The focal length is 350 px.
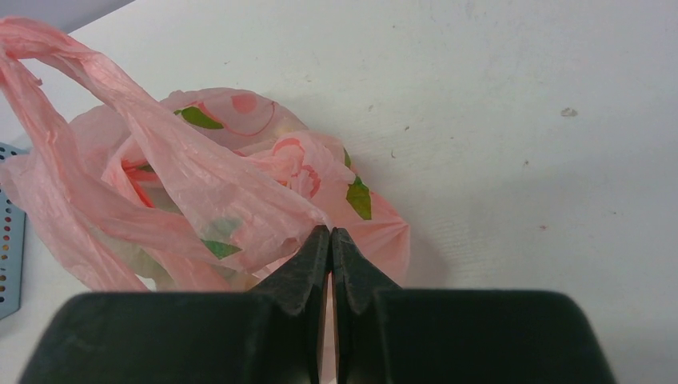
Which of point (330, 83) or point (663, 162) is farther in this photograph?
point (330, 83)

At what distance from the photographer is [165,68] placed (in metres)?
0.503

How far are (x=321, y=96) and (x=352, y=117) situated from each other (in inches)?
1.87

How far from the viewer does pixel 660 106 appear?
0.254 meters

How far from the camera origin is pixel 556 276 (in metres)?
0.249

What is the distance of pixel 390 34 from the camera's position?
1.206 ft

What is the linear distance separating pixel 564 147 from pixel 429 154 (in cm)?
10.4

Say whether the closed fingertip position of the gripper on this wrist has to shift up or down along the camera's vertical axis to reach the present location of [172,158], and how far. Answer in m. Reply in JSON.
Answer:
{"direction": "up", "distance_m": 0.032}

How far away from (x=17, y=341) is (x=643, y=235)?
0.694 meters

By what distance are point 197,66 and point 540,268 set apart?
468 mm

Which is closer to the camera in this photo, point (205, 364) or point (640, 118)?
point (205, 364)

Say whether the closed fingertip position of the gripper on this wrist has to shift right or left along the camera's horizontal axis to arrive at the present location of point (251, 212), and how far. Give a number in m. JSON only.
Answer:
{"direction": "left", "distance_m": 0.030}

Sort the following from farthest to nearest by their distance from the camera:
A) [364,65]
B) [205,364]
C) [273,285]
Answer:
1. [364,65]
2. [273,285]
3. [205,364]

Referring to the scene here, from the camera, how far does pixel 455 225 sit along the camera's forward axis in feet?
0.941

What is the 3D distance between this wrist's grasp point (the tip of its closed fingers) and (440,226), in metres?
0.169

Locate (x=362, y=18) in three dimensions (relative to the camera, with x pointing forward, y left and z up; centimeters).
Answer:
(38.8, -2.9, 19.4)

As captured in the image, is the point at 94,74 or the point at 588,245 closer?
the point at 94,74

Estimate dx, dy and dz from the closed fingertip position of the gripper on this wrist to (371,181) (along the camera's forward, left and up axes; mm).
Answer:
(179, -36, 28)

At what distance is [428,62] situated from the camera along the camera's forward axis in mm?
341

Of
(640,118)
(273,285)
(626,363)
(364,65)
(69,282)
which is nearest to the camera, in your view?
(273,285)

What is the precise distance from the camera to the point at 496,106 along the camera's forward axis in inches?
11.90

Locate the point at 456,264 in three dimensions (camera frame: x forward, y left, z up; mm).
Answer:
(278, -97, -58)

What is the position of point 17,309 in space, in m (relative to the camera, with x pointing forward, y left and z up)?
(0.472, 0.440, -0.162)

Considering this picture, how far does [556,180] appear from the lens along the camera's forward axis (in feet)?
0.878

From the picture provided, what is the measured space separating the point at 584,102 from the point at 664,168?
2.84 inches

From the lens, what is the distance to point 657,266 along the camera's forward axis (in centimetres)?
22.9

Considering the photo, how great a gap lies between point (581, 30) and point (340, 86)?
221mm
